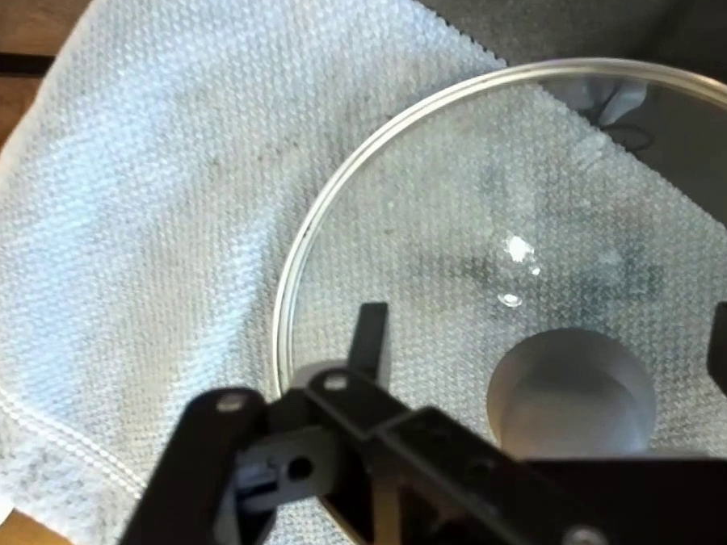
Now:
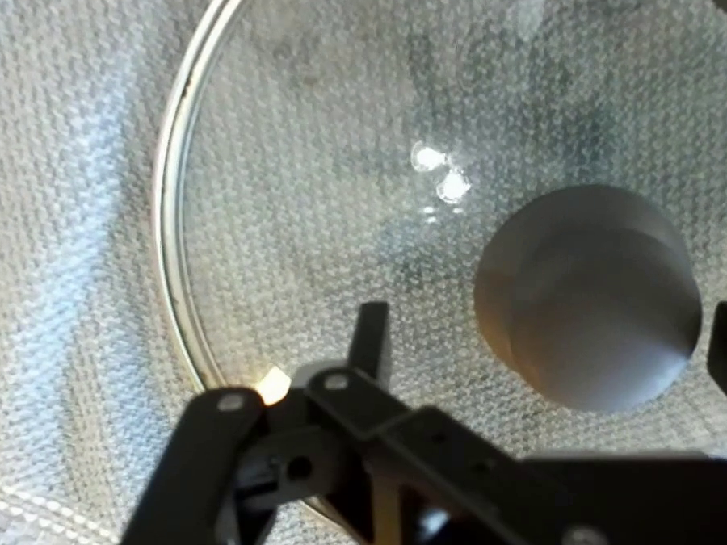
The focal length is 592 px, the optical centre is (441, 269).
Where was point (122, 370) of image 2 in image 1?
hidden
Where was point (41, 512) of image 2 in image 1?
hidden
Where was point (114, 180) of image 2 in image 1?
[252, 287]
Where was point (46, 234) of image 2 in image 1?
[205, 318]
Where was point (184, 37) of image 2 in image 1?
[309, 199]
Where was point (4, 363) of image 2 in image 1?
[165, 401]
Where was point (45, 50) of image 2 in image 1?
[222, 201]
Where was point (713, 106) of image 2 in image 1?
[689, 273]
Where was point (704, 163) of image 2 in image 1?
[684, 313]
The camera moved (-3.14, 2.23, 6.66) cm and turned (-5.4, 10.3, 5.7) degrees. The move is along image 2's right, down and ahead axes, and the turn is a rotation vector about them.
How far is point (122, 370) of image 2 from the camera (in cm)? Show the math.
Match in image 1: hidden, so can't triangulate
Depth ≈ 21.1 cm
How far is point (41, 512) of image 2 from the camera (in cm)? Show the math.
Match in image 1: hidden, so can't triangulate
Depth ≈ 23.1 cm
